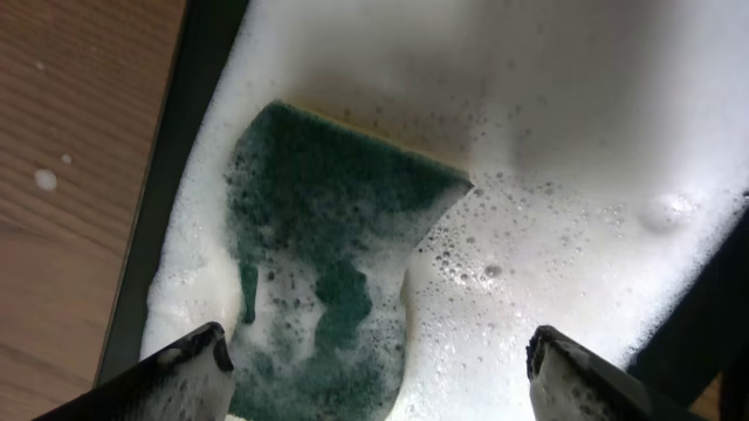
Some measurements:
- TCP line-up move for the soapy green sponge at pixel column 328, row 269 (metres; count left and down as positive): 0.015, -0.003
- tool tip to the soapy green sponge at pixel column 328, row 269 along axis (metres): 0.029
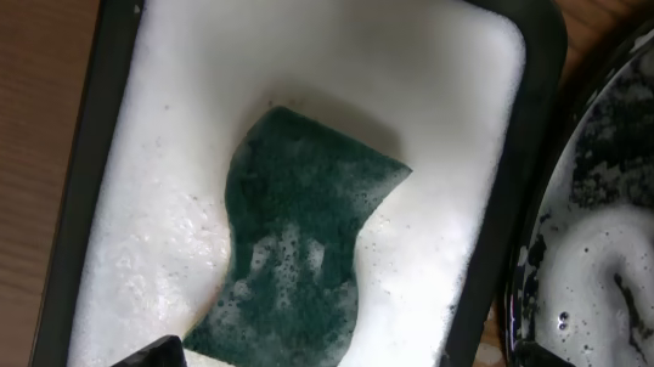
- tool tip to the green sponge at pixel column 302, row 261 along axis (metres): 0.076
